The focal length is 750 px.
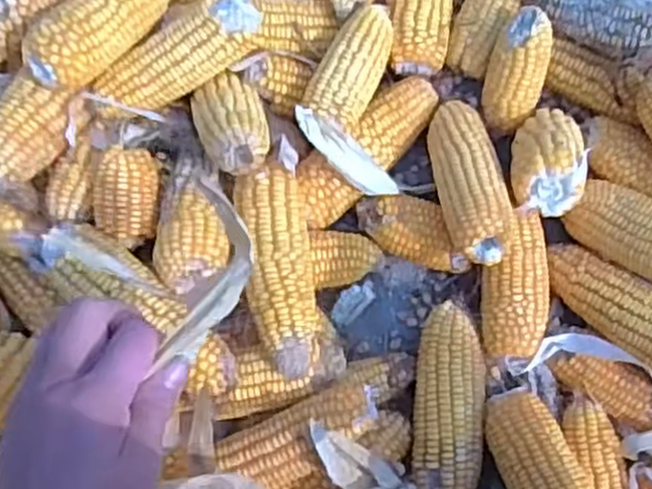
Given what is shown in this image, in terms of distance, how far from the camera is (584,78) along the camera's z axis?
574 millimetres

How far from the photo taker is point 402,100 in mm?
589

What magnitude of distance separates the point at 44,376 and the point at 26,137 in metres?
0.23

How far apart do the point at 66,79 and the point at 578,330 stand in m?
0.39

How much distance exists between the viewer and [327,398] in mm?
498

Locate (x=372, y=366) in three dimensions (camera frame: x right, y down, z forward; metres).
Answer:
(0.037, 0.091, 0.548)

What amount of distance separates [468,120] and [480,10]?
96 millimetres

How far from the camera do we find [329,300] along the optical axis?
1.892 feet

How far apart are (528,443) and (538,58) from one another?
0.948ft

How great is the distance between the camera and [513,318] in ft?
1.71

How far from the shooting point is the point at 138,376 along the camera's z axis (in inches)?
15.34

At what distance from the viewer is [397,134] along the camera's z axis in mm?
585

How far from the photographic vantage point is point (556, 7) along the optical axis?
566mm

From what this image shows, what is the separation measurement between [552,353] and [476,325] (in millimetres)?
60

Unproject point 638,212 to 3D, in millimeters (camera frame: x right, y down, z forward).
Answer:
(226, -23, 508)

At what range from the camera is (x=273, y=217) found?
523 mm

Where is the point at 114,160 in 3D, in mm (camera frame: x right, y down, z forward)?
(-139, -56, 557)

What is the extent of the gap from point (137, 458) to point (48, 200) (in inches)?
9.94
